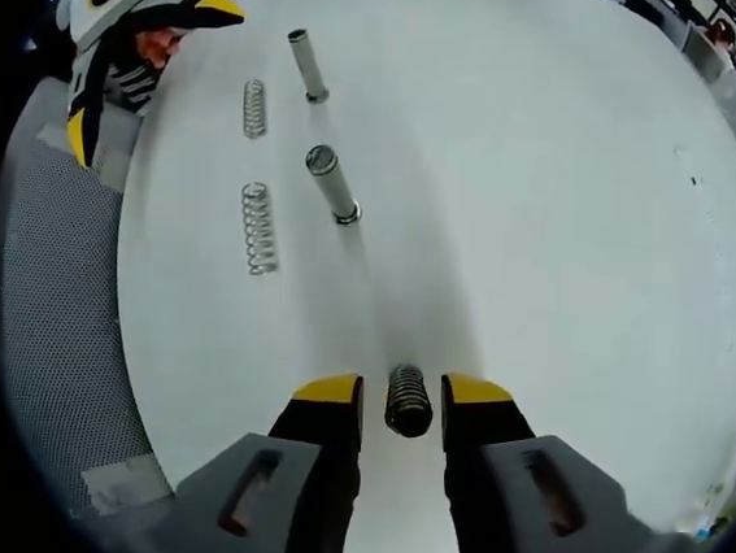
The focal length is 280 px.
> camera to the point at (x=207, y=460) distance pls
131 millimetres
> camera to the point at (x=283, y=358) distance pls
137 millimetres
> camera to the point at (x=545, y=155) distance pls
140 millimetres
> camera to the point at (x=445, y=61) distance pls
158 millimetres
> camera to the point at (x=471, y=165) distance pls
143 millimetres
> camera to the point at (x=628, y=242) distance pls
124 millimetres
